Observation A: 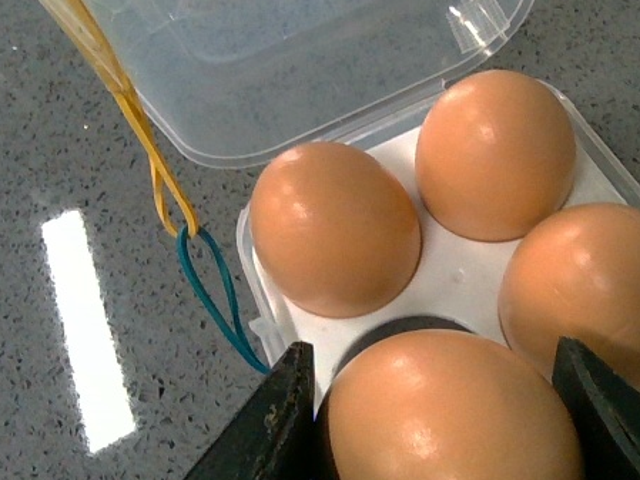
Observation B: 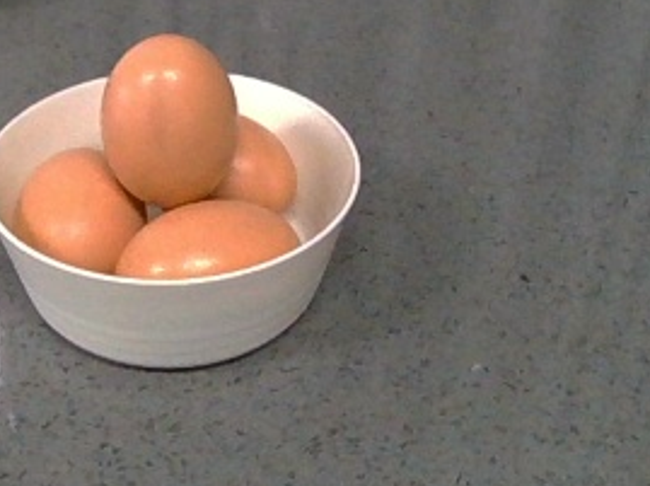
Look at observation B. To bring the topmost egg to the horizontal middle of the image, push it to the right.
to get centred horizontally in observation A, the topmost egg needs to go left.
